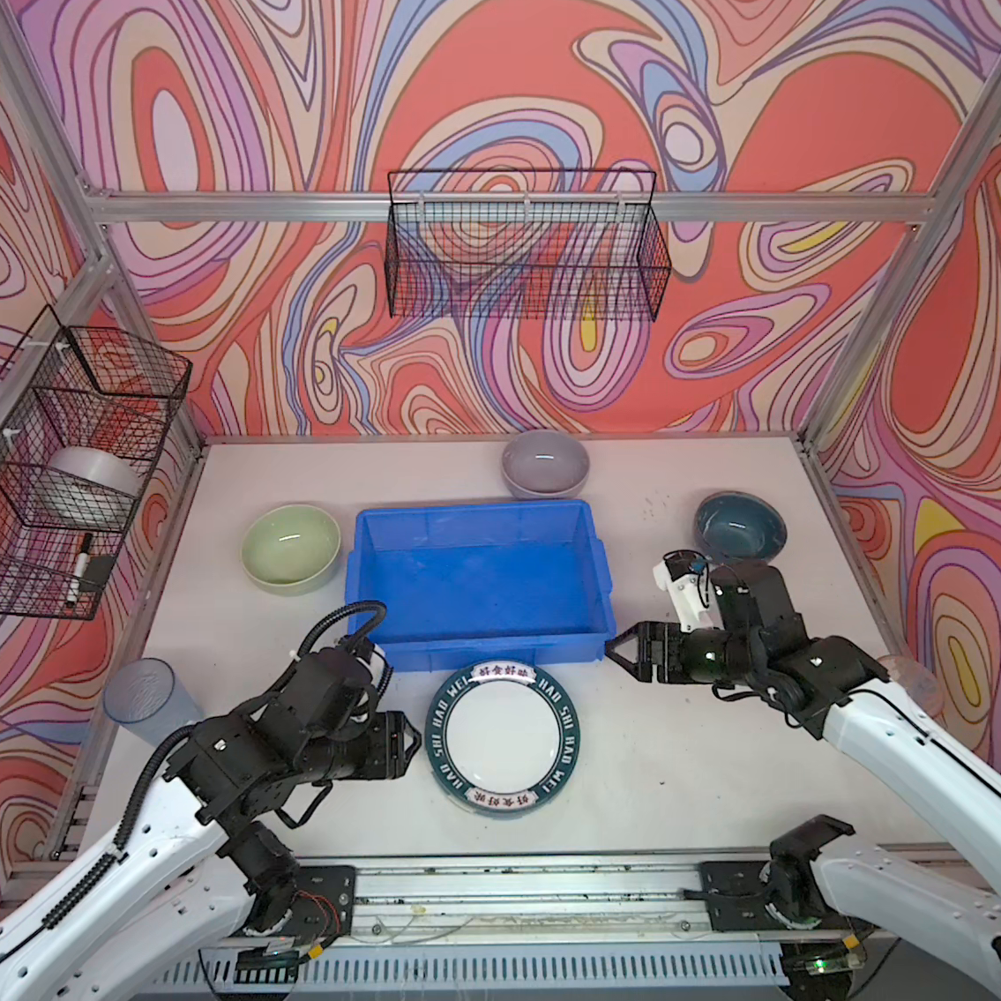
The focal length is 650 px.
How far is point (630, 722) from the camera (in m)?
0.889
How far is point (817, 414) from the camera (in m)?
1.244
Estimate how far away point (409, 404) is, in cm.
122.8
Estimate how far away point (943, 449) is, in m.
0.929
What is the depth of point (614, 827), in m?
0.815
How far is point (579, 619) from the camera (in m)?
0.973
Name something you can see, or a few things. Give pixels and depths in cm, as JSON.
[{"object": "grey purple bowl", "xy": [548, 464], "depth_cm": 115.8}, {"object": "green bowl", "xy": [287, 549], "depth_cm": 105.3}, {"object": "dark blue bowl", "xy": [727, 521], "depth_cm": 107.5}]
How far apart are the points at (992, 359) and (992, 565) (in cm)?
26.9
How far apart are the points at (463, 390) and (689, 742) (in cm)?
70.3
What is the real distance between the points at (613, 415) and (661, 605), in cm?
41.2
